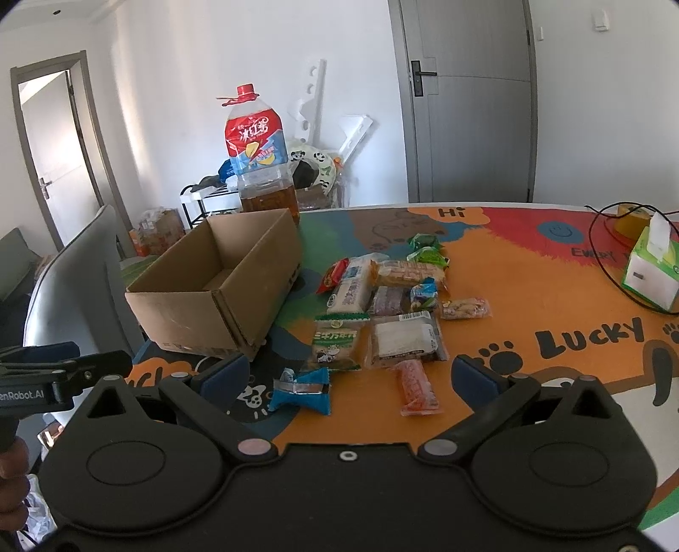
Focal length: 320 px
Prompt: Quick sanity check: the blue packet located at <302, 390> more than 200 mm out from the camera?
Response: Yes

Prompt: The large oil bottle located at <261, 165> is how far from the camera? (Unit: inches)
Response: 20.7 in

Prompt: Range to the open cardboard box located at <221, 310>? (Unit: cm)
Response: 28.6 cm

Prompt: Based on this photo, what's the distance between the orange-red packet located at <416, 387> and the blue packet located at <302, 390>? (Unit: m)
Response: 0.102 m

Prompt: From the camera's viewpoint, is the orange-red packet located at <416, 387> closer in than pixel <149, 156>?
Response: Yes

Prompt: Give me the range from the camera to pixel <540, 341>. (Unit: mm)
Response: 301 mm

